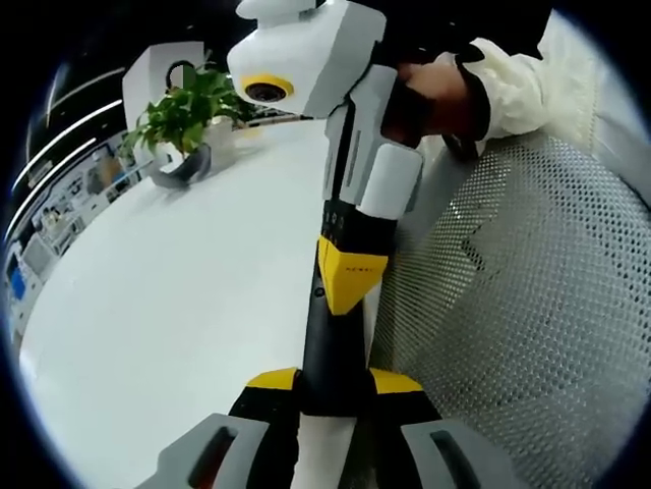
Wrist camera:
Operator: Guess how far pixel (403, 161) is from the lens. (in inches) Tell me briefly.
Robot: The range from the camera to pixel (403, 161) is 3.0 in.
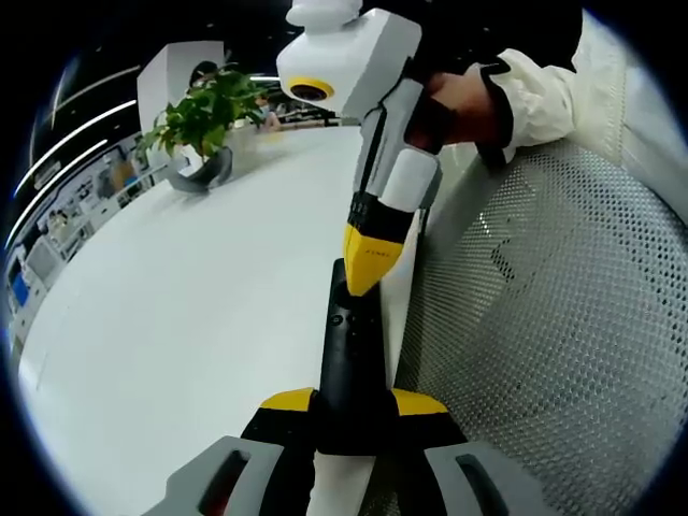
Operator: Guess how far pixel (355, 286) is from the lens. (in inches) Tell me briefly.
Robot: The range from the camera to pixel (355, 286) is 5.6 in.
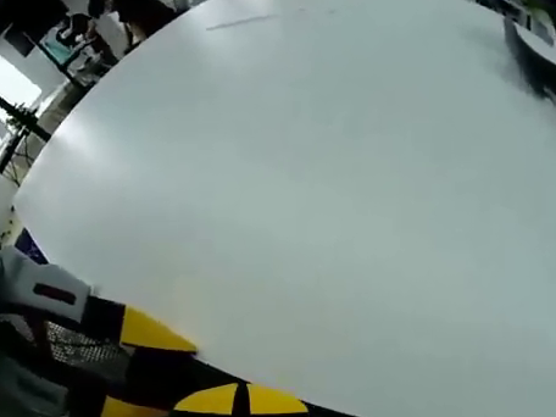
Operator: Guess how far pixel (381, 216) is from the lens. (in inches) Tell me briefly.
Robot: The range from the camera to pixel (381, 216) is 6.2 in.
